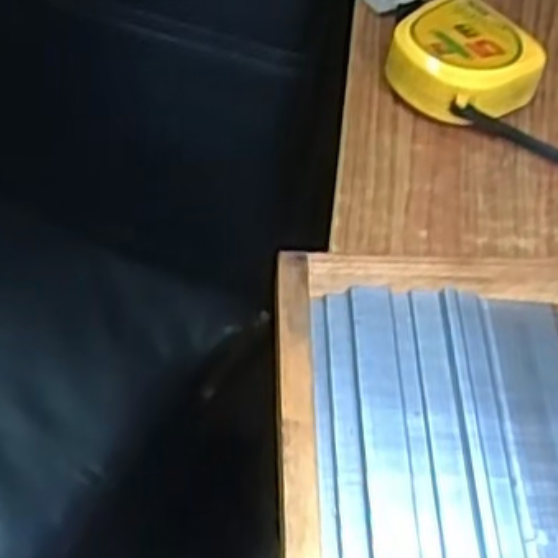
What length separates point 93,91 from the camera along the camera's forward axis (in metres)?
0.897

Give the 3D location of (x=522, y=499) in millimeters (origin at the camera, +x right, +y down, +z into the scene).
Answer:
(86, 78, 332)

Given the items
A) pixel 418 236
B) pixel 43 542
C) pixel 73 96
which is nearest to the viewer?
pixel 418 236

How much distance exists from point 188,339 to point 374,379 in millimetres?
483

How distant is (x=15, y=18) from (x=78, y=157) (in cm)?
14.0

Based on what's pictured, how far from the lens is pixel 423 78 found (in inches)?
17.68

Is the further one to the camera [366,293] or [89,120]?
[89,120]

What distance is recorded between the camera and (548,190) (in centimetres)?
44.7

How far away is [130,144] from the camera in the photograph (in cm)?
92.7

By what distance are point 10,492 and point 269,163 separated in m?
0.356

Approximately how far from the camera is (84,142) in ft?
3.063

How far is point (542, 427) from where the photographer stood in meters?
0.355

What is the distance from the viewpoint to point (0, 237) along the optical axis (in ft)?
2.936

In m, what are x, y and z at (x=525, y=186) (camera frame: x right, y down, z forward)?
(0.116, -0.043, 0.448)

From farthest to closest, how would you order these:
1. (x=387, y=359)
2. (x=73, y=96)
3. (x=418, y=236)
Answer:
1. (x=73, y=96)
2. (x=418, y=236)
3. (x=387, y=359)

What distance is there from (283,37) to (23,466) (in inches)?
15.48

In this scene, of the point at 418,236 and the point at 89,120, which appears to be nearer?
the point at 418,236

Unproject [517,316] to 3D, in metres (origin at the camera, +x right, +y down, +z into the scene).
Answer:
(0.098, 0.016, 0.388)

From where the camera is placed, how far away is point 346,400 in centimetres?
35.2

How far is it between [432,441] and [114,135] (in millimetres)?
655

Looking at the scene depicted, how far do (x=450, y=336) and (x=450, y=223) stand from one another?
0.078m

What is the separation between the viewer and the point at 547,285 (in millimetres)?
385

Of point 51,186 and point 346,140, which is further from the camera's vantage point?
point 51,186
